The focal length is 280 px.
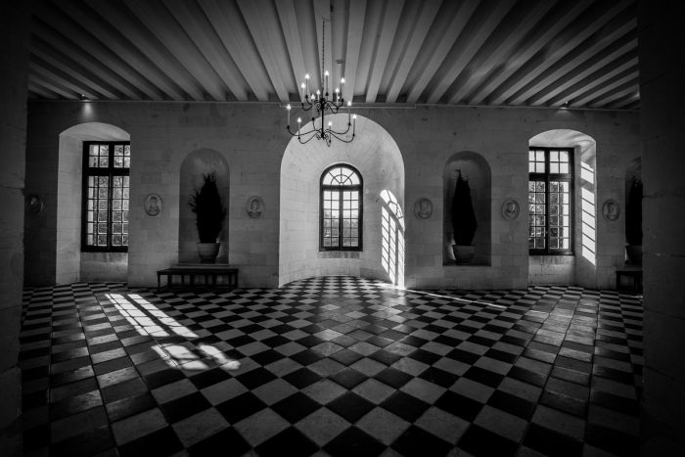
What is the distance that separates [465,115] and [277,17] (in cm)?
428

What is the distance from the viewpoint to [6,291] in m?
1.26

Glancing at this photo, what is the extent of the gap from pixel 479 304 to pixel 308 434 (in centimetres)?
394

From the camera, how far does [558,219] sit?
6762 mm

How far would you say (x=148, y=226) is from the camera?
5910 millimetres

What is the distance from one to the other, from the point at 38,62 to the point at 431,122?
7054 millimetres

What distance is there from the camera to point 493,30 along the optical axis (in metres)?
3.80

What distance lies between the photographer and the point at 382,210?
7250 millimetres

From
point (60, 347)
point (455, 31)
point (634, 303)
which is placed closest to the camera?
point (60, 347)

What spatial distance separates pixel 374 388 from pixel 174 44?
5167 mm

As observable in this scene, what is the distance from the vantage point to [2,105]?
4.22ft

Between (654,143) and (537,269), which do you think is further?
(537,269)

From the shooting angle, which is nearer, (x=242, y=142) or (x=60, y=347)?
(x=60, y=347)

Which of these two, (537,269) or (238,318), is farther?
(537,269)

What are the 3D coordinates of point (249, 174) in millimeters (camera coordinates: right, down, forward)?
(-1990, -1146, 5918)

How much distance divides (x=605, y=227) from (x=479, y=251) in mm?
2720

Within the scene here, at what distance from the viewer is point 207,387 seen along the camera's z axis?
215cm

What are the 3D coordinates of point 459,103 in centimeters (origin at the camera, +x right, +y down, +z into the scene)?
(251, -269, 596)

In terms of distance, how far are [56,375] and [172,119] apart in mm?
5251

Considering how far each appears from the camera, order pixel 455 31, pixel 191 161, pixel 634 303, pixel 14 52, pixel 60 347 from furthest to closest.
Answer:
1. pixel 191 161
2. pixel 634 303
3. pixel 455 31
4. pixel 60 347
5. pixel 14 52

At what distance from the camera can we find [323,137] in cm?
421

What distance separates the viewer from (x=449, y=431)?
1706 mm

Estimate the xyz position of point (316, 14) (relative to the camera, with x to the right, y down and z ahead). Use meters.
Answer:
(-0.32, -2.67, 3.46)
